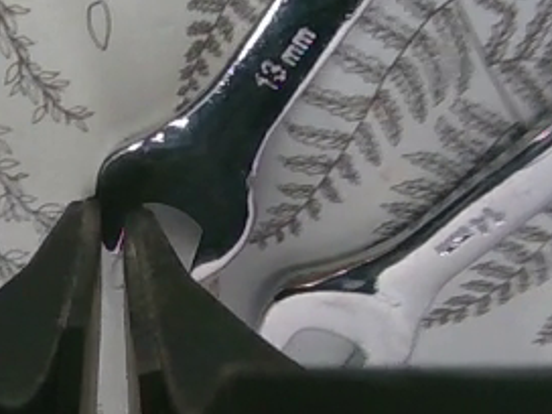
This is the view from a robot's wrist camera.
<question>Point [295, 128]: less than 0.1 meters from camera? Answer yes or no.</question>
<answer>no</answer>
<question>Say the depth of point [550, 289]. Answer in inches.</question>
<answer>Maybe 6.2 inches.</answer>
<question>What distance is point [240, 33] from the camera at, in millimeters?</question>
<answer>Maybe 132 millimeters.</answer>
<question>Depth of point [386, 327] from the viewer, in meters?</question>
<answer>Its depth is about 0.159 meters.</answer>
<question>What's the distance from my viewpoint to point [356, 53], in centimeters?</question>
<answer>About 13.4 centimeters.</answer>
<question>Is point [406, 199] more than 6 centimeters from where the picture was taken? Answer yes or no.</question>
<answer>yes</answer>
